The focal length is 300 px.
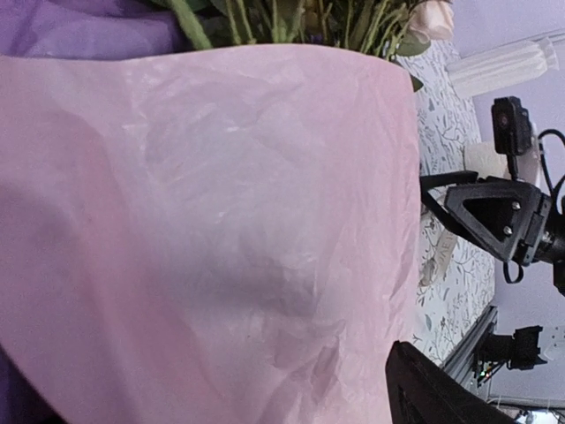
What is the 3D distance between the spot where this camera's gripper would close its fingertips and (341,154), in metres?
0.080

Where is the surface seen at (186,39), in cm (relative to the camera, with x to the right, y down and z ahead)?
(-3.7, -6.7, 10.3)

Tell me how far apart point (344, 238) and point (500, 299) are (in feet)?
2.768

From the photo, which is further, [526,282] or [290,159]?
[526,282]

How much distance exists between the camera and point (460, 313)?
0.383 metres

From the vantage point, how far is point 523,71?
405 mm

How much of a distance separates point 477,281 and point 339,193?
0.519 m

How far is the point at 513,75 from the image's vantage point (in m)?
0.425

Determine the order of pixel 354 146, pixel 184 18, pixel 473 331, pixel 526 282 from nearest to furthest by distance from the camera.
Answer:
pixel 184 18, pixel 354 146, pixel 473 331, pixel 526 282

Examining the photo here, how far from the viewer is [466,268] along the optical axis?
41.8 centimetres

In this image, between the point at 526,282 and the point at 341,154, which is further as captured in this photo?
the point at 526,282

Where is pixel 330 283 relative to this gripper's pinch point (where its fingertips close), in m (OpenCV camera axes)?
(0.018, -0.024, 0.015)

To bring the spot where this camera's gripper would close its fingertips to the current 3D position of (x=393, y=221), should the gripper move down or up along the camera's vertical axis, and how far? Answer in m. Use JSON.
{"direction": "up", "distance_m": 0.045}

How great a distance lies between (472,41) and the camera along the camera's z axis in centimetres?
64.7

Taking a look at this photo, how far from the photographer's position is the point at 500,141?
0.223m

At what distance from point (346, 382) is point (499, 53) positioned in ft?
2.078

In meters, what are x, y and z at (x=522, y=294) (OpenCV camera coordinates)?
(0.664, 0.237, 0.617)

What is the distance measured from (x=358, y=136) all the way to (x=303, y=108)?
0.109 ft

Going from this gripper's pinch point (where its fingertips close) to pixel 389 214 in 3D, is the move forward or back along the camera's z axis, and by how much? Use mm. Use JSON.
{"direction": "forward", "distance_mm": 47}

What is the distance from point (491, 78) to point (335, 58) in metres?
0.559

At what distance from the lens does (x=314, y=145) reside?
0.107 meters

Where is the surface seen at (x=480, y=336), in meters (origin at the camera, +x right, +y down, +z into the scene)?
(0.415, 0.266, 0.488)

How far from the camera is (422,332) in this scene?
276 mm

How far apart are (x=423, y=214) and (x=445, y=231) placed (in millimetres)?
77

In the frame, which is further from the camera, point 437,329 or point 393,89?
point 437,329

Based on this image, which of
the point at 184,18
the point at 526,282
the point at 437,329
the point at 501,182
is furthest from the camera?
the point at 526,282

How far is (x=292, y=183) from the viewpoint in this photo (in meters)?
0.102
